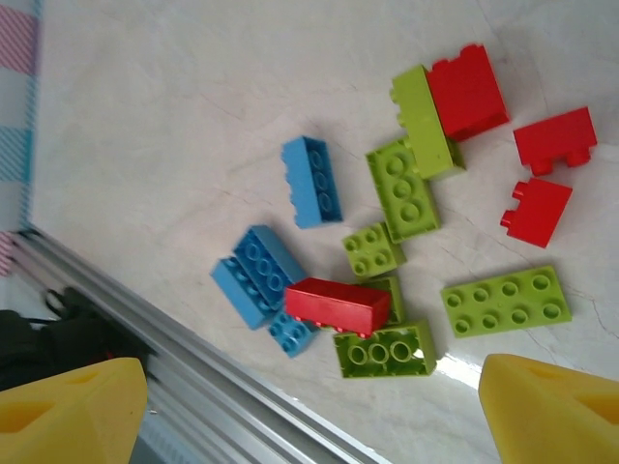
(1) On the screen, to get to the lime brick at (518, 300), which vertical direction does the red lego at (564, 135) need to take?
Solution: Down
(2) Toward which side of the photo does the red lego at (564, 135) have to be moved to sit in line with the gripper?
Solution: Left
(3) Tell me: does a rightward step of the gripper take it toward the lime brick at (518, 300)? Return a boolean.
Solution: True
